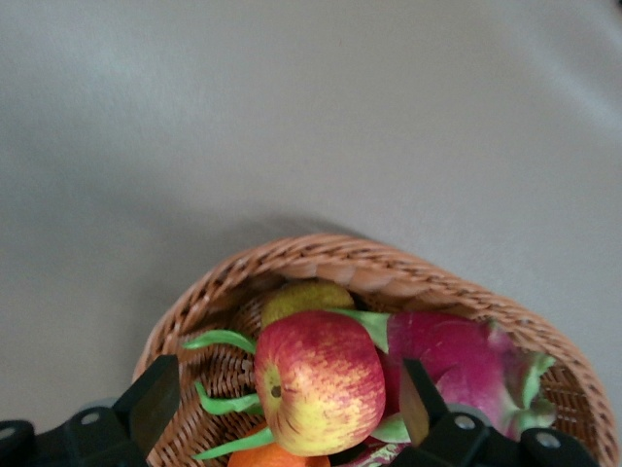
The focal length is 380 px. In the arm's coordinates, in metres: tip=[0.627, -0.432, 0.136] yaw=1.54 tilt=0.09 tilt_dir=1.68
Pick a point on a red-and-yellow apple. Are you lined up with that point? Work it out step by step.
Red-and-yellow apple: pixel (321, 380)
Where the gripper would land: (289, 371)
Error right in the picture: about 0.014 m
Error up in the picture: about -0.005 m
Picture right, in the arm's axes = (cos(yaw), sin(yaw)) = (cos(1.54), sin(1.54)) = (0.031, 1.000)
Picture up, in the arm's axes = (-sin(yaw), cos(yaw)) = (-1.000, 0.031)
Move = error right * picture right + error up * picture up = 0.014 * (0.031, 1.000) + (-0.005) * (-1.000, 0.031) = (0.005, 0.014) m
Goal = tip + move = (0.627, -0.432) + (0.005, 0.014) = (0.632, -0.418) m
Length of the move = sqrt(0.005^2 + 0.014^2) = 0.015 m
Lined up (within 0.02 m)? 0.015 < 0.02, so yes
